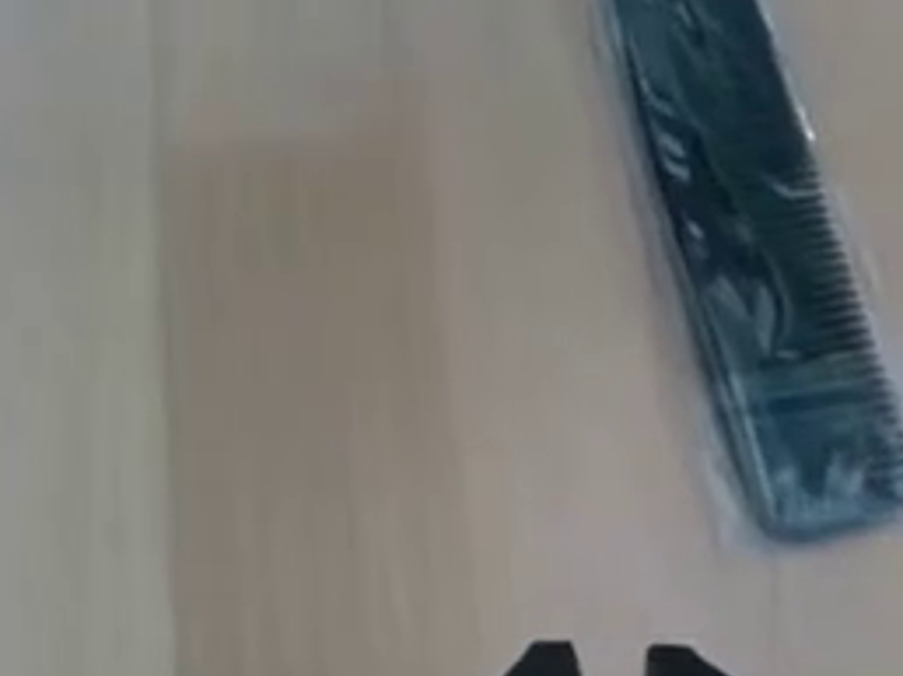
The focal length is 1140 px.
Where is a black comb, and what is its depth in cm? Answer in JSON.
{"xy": [757, 211], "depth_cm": 19.7}
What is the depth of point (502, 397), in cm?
18.6
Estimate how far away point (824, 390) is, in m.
0.188
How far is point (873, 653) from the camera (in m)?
0.175
